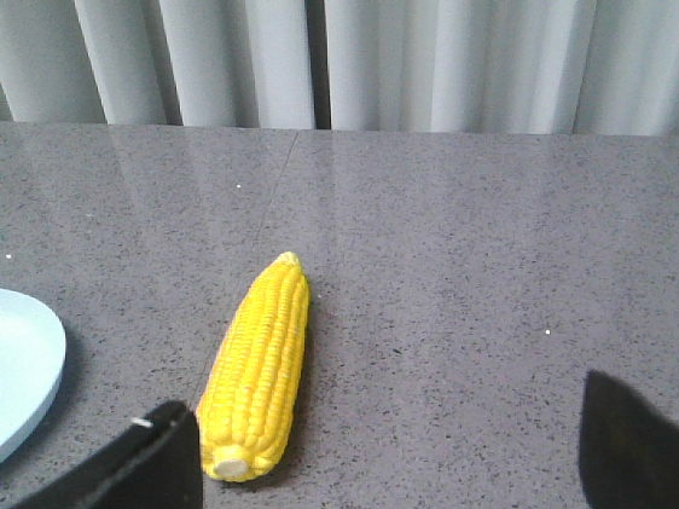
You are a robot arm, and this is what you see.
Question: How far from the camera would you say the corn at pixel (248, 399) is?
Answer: 11.8 inches

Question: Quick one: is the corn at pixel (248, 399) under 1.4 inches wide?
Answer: no

